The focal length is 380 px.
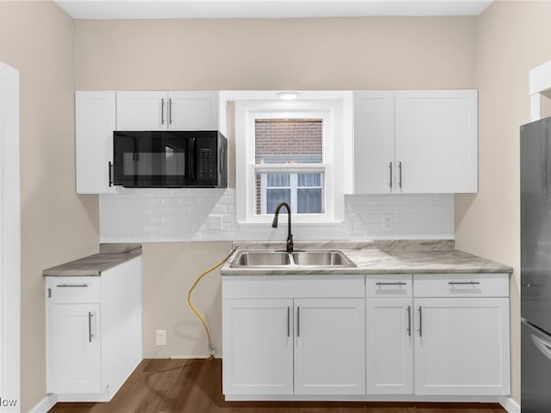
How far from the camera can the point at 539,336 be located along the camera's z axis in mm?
1797

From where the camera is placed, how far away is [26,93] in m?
2.21

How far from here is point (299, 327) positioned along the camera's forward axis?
2.31m

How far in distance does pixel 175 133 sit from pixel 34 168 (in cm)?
87

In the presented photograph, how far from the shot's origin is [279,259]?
2.98 metres

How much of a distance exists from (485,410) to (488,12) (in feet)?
8.71

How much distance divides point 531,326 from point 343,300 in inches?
37.6

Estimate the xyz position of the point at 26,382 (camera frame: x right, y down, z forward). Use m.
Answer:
(-1.45, 1.02, 2.17)

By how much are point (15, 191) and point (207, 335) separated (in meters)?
1.72

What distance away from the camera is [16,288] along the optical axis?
6.91 feet

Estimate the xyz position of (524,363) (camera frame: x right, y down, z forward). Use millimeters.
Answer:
(1274, 802, 1936)

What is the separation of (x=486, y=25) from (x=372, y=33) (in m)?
0.78

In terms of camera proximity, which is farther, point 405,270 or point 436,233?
point 436,233

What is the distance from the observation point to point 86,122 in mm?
2720

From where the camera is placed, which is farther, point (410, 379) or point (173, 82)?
point (173, 82)

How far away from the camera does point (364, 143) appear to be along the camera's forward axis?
106 inches

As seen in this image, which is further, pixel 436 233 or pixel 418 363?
pixel 436 233

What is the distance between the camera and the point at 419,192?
2.70m

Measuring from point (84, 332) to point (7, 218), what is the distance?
80 centimetres

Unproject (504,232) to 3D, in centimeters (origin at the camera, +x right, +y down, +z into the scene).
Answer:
(142, 16, 235)

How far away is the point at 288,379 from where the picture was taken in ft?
7.61
